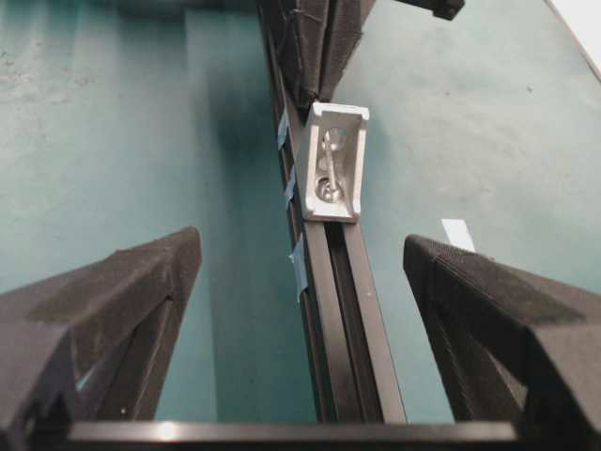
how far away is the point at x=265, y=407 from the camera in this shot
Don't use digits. seven inches
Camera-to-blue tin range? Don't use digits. not in the image
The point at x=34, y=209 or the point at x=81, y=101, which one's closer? the point at x=34, y=209
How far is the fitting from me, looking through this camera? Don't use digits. eight inches
